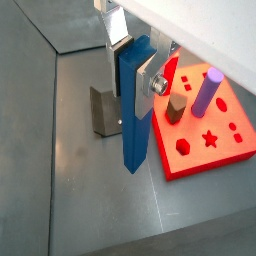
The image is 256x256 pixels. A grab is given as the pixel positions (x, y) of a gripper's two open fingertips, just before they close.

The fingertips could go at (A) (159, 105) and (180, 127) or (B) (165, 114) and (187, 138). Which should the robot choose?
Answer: A

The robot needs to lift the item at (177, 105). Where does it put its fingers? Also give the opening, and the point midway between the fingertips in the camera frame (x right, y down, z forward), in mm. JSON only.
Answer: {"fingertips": [[164, 103], [185, 118]], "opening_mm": 59, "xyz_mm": [123, -32, 387]}

